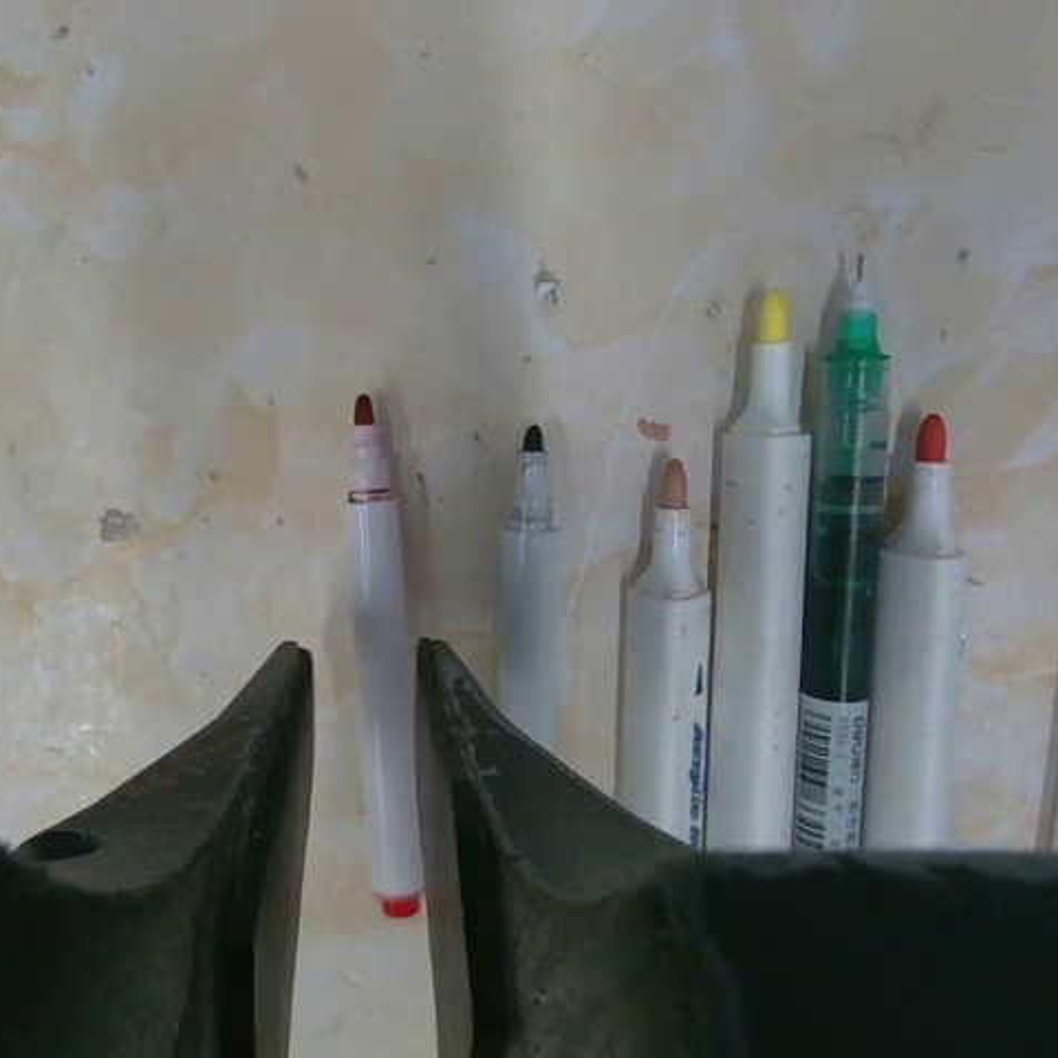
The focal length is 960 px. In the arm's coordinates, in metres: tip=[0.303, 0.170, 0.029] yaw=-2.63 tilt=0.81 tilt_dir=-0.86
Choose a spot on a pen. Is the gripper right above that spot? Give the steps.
Pen: at (380, 618)
Going straight down, the gripper lands at: (378, 654)
Gap right in the picture ~ 0.000 m
Gap up in the picture ~ 0.006 m
Picture right, in the arm's axes = (cos(yaw), sin(yaw)) = (cos(-2.63), sin(-2.63)) = (-0.872, -0.490)
Picture up, in the arm's axes = (-sin(yaw), cos(yaw)) = (0.490, -0.872)
Move = gap right * picture right + gap up * picture up = 0.000 * (-0.872, -0.490) + 0.006 * (0.490, -0.872) = (0.003, -0.005) m
Target = tip + move = (0.303, 0.170) + (0.003, -0.005) = (0.306, 0.165) m
Distance to move = sqrt(0.003**2 + (-0.005)**2) = 0.006 m
Lined up (within 0.02 m)? 0.006 < 0.02, so yes
